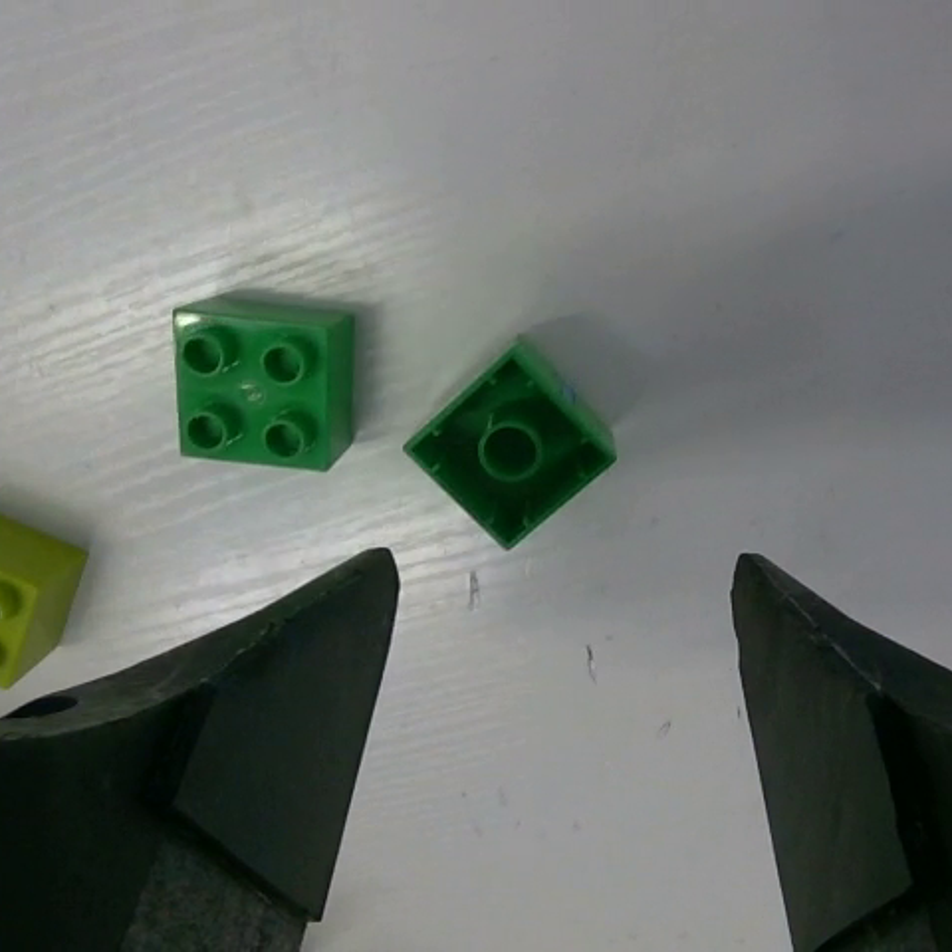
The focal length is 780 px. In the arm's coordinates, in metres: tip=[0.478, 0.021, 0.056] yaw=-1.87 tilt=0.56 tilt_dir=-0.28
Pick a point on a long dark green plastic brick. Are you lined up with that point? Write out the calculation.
Long dark green plastic brick: pixel (518, 445)
Where the gripper would land: (570, 494)
Offset right in the picture ≈ -0.011 m
Offset up in the picture ≈ 0.018 m
Picture right, in the arm's axes = (cos(yaw), sin(yaw)) = (cos(-1.87), sin(-1.87)) = (-0.295, -0.956)
Picture up, in the arm's axes = (-sin(yaw), cos(yaw)) = (0.956, -0.295)
Move = offset right × picture right + offset up × picture up = -0.011 × (-0.295, -0.956) + 0.018 × (0.956, -0.295) = (0.020, 0.005) m
New position = tip + move = (0.478, 0.021) + (0.020, 0.005) = (0.498, 0.026) m
Distance to move = √(0.020² + 0.005²) = 0.021 m
Lined up (within 0.02 m)? 0.021 ≥ 0.02, so no
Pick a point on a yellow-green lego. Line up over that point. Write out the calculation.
Yellow-green lego: pixel (6, 576)
Where the gripper would land: (570, 494)
Offset right in the picture ≈ -0.128 m
Offset up in the picture ≈ -0.012 m
Picture right, in the arm's axes = (cos(yaw), sin(yaw)) = (cos(-1.87), sin(-1.87)) = (-0.295, -0.956)
Picture up, in the arm's axes = (-sin(yaw), cos(yaw)) = (0.956, -0.295)
Move = offset right × picture right + offset up × picture up = -0.128 × (-0.295, -0.956) + (-0.012) × (0.956, -0.295) = (0.026, 0.126) m
New position = tip + move = (0.478, 0.021) + (0.026, 0.126) = (0.504, 0.147) m
Distance to move = √(0.026² + 0.126²) = 0.129 m
Lined up before moving (within 0.02 m)? 0.129 ≥ 0.02, so no
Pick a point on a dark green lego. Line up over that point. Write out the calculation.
Dark green lego: pixel (262, 367)
Where the gripper would land: (570, 494)
Offset right in the picture ≈ -0.060 m
Offset up in the picture ≈ 0.036 m
Picture right, in the arm's axes = (cos(yaw), sin(yaw)) = (cos(-1.87), sin(-1.87)) = (-0.295, -0.956)
Picture up, in the arm's axes = (-sin(yaw), cos(yaw)) = (0.956, -0.295)
Move = offset right × picture right + offset up × picture up = -0.060 × (-0.295, -0.956) + 0.036 × (0.956, -0.295) = (0.052, 0.047) m
New position = tip + move = (0.478, 0.021) + (0.052, 0.047) = (0.530, 0.068) m
Distance to move = √(0.052² + 0.047²) = 0.070 m
Lined up before moving (within 0.02 m)? 0.070 ≥ 0.02, so no
